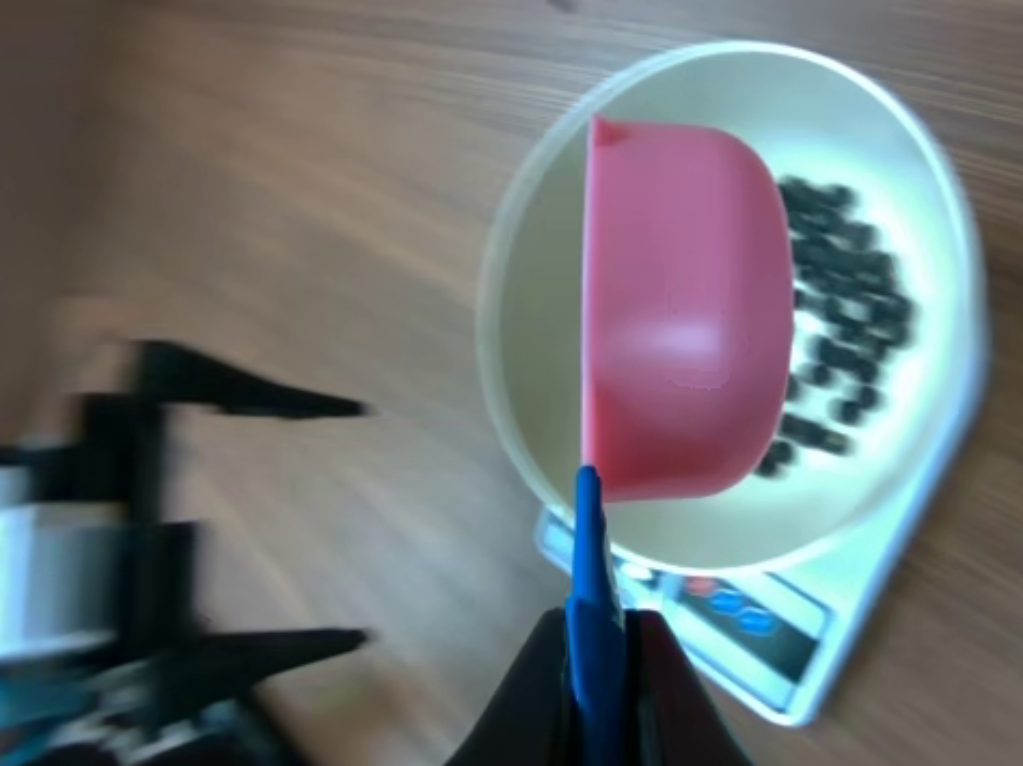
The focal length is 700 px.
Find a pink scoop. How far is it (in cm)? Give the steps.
Location: (687, 234)
Edge pixels: (684, 498), (689, 127)
Size in pixels = sqrt((689 - 684)**2 + (498 - 127)**2) = 371 px
Actual size ~ 6.7 cm
Depth = focal length * actual size / size in pixels = 700 * 6.7 / 371 = 12.6 cm
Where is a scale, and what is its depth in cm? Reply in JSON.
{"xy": [769, 624], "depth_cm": 29.1}
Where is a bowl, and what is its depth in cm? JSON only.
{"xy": [831, 130], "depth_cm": 22.6}
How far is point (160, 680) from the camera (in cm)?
24.8
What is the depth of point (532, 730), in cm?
6.2
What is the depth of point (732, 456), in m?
0.124
